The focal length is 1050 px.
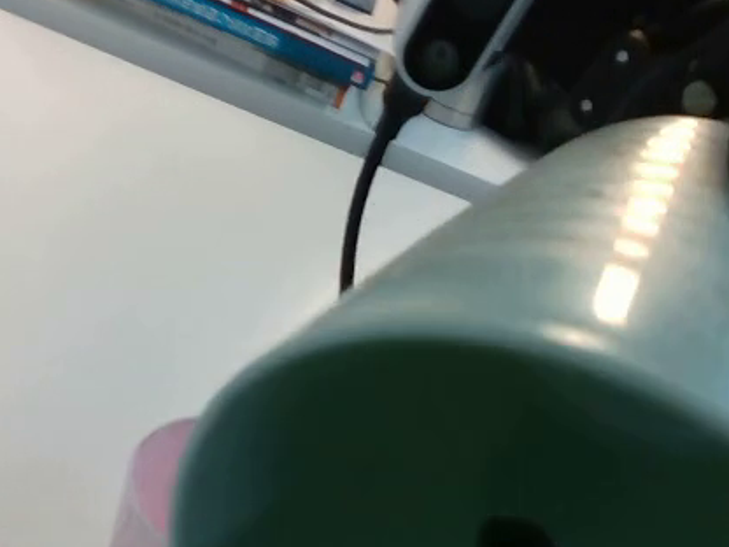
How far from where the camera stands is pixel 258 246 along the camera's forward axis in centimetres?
77.9

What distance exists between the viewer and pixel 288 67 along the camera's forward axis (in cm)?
96.3

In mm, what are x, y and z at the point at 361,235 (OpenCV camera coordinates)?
(-2, -31, 867)

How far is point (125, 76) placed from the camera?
0.938m

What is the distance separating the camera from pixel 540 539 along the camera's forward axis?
10.4 cm

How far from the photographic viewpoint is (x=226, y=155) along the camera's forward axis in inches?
35.00

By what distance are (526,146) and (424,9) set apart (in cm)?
85.9

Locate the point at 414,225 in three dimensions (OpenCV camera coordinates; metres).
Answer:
(0.044, -0.042, 0.937)

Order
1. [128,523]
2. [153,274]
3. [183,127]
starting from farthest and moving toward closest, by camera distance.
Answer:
1. [183,127]
2. [153,274]
3. [128,523]

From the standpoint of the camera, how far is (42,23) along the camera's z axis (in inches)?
37.53

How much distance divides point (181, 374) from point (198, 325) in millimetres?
57

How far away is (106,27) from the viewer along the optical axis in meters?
0.950

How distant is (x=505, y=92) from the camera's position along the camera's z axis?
3.532 feet

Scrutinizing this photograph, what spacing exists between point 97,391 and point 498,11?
14.88 inches

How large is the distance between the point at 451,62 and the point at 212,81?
730 millimetres

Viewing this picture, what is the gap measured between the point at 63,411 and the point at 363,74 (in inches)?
19.68

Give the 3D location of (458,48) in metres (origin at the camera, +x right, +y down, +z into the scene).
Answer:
(0.023, -0.055, 0.261)

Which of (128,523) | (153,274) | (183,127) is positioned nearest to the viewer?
(128,523)

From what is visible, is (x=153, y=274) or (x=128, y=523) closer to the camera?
(x=128, y=523)

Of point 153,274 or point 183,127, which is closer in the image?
point 153,274

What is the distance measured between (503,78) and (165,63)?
1.100 feet

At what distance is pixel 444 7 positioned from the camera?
10.16 inches

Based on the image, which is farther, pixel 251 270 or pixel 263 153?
pixel 263 153
